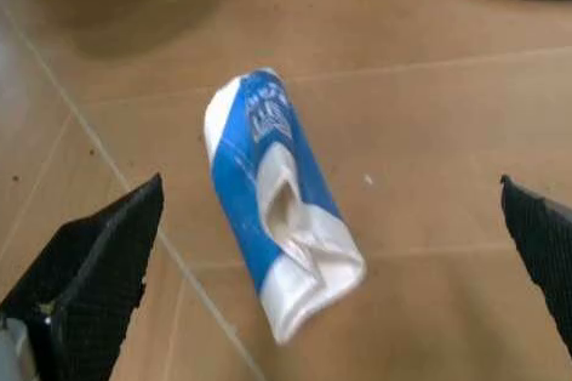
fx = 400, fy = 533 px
the blue-white wrapper span across (centimetres)	6.1
